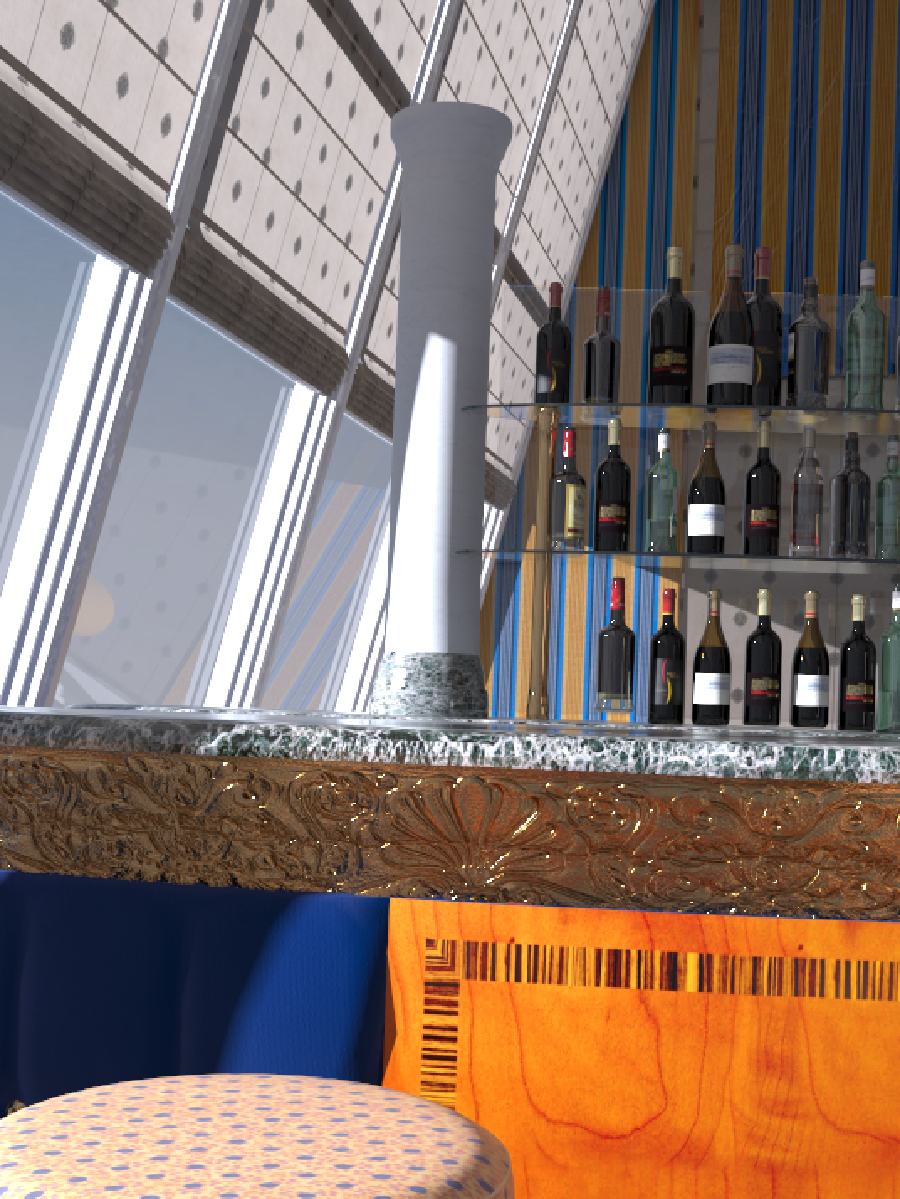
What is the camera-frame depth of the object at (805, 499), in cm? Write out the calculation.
Edge pixels: (809, 424), (806, 557)
Actual size across the view ≈ 23.5 cm
Size in pixels = sqrt((809 - 806)^2 + (557 - 424)^2) = 133 px
Focal length ≈ 1490 px
Distance from the camera = focal length * actual size / size in pixels = 1490 * 23.5 / 133 = 263.3 cm
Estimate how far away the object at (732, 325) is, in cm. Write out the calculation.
Edge pixels: (730, 244), (729, 406)
Actual size across the view ≈ 29.0 cm
Size in pixels = sqrt((730 - 729)^2 + (406 - 244)^2) = 162 px
Distance from the camera = focal length * actual size / size in pixels = 1490 * 29.0 / 162 = 266.7 cm
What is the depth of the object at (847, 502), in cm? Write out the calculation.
Edge pixels: (852, 431), (849, 558)
Actual size across the view ≈ 22.5 cm
Size in pixels = sqrt((852 - 849)^2 + (558 - 431)^2) = 127 px
Distance from the camera = focal length * actual size / size in pixels = 1490 * 22.5 / 127 = 264.0 cm
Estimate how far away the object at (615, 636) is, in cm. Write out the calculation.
Edge pixels: (620, 576), (614, 711)
Actual size across the view ≈ 24.2 cm
Size in pixels = sqrt((620 - 614)^2 + (711 - 576)^2) = 135 px
Distance from the camera = focal length * actual size / size in pixels = 1490 * 24.2 / 135 = 267.1 cm
